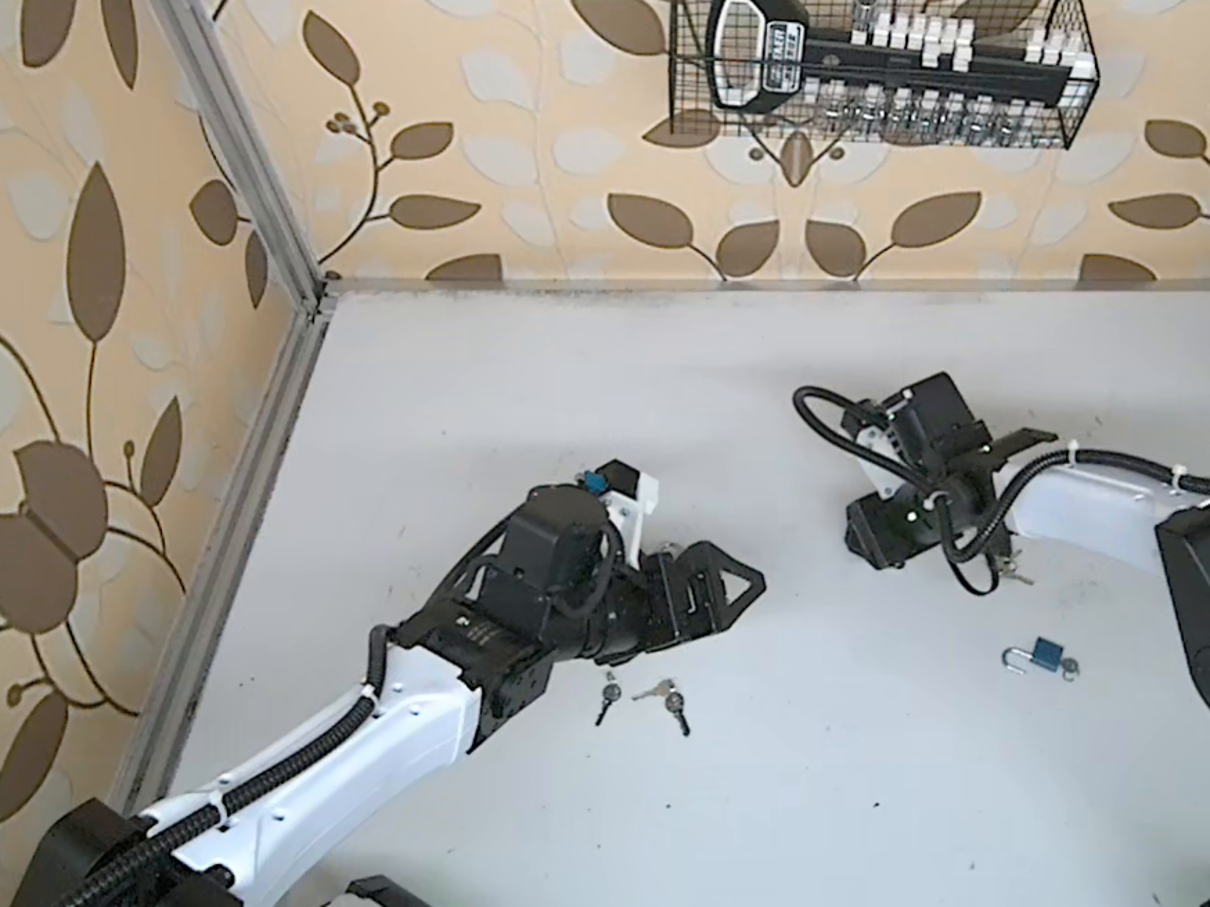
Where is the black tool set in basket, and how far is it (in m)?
(763, 50), 0.860 m
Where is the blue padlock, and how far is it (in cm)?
(1040, 657), 92.7 cm
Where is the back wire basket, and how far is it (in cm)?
(868, 27), 83.4 cm
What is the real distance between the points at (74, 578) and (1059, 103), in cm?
92.2
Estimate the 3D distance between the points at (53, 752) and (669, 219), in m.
0.775
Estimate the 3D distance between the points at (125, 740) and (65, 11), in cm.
64.2
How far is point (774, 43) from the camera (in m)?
0.851
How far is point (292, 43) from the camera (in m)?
1.027
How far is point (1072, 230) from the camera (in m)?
1.205
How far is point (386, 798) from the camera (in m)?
0.542
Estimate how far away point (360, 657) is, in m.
0.571
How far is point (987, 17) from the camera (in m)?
0.969
